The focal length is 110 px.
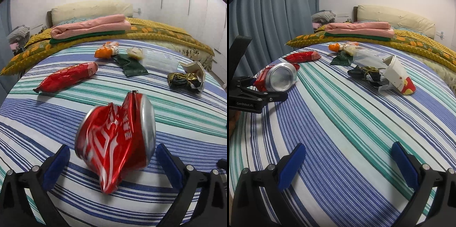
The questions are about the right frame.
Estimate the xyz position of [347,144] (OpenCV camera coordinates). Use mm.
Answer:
(5, 35, 117)

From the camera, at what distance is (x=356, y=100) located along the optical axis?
162mm

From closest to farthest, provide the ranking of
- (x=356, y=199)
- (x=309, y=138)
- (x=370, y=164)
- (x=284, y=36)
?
(x=356, y=199)
(x=370, y=164)
(x=309, y=138)
(x=284, y=36)

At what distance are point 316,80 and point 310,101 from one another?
0.204 ft

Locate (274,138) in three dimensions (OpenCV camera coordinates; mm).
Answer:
(-94, 34, 124)

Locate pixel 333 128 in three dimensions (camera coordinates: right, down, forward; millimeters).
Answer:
(-11, 18, 132)

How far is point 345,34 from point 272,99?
1.566ft

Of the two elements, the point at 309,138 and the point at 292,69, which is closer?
the point at 309,138

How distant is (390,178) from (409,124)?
78mm

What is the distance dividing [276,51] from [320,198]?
1.601 metres

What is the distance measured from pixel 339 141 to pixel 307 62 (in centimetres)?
26.6

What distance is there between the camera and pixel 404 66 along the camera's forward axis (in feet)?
0.805

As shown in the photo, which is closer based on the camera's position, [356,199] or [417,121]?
[356,199]

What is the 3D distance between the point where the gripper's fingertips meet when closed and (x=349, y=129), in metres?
0.019

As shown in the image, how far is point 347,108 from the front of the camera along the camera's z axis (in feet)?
0.498

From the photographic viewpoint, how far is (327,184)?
0.088 m

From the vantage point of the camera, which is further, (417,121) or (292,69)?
(292,69)

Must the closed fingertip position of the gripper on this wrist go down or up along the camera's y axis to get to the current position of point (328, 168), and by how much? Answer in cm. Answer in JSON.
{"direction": "down", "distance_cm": 1.8}

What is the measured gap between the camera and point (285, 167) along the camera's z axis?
0.070 metres

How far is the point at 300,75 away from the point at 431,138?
0.932 ft

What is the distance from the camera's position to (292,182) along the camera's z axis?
3.48 inches

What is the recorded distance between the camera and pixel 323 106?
158mm

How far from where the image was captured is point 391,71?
149 millimetres

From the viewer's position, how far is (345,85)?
0.189 m

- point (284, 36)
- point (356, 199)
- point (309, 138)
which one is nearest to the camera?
point (356, 199)

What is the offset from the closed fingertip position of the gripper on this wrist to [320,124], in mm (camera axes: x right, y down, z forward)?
(-36, -24, 8)

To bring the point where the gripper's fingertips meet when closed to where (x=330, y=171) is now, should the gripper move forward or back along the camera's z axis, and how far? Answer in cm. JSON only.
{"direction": "back", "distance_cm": 3.1}
